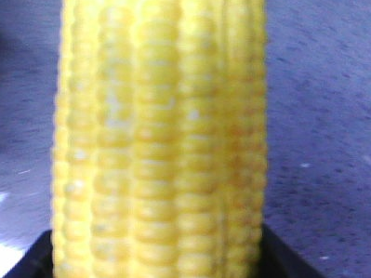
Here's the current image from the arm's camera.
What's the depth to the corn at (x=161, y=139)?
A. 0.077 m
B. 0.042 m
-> A
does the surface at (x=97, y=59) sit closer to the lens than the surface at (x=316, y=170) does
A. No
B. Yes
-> B
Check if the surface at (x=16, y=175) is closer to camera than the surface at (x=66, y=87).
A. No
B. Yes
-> A
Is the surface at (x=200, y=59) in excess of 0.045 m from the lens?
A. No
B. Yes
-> B
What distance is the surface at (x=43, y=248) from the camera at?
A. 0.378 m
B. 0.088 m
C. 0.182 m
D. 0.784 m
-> B
